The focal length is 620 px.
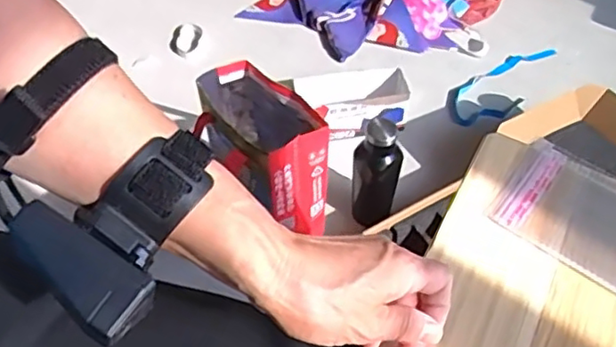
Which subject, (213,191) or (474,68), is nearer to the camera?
(213,191)

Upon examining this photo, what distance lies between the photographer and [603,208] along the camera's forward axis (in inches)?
18.51

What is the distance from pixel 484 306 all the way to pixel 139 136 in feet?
0.843

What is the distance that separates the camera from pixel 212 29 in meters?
1.425

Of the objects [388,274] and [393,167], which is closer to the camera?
[388,274]

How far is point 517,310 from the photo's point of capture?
41.8 centimetres

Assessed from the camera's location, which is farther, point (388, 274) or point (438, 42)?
point (438, 42)

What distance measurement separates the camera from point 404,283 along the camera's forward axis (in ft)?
1.102

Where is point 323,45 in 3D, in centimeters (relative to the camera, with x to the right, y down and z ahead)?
(3.6, -28.4, 136.8)

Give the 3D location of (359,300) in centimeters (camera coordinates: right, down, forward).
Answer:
(2.7, 6.4, 32.1)

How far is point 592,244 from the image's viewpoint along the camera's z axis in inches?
17.67

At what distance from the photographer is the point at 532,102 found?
4.059ft

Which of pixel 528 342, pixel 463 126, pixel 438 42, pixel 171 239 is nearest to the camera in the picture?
pixel 171 239

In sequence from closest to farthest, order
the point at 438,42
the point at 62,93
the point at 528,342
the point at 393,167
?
1. the point at 62,93
2. the point at 528,342
3. the point at 393,167
4. the point at 438,42

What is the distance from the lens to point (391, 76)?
1158 mm

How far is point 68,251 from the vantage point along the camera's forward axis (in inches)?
11.72

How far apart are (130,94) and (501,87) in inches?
42.97

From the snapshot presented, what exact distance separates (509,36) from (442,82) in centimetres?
24.2

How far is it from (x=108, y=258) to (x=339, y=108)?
2.823 feet

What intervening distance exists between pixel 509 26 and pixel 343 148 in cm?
52.7

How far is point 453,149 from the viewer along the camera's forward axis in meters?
1.191

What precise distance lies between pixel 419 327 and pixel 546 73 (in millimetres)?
1096

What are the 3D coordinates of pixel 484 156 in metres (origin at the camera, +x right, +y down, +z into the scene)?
(0.147, -0.014, 0.504)
